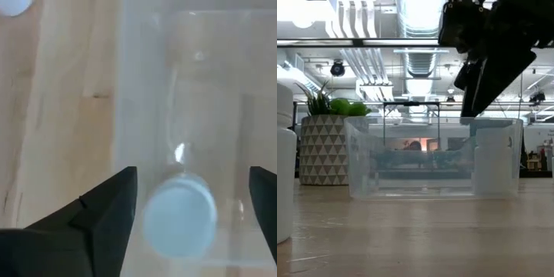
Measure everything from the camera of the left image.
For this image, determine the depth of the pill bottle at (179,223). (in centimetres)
It's about 11.9 cm away.
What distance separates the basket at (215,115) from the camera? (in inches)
7.6 in, roughly.
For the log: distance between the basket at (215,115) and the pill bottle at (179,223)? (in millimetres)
They're about 103 mm apart.
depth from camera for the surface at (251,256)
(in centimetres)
About 17.6 cm.
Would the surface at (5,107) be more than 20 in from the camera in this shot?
no
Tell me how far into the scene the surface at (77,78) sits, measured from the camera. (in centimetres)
I'd estimate 22.0 cm.
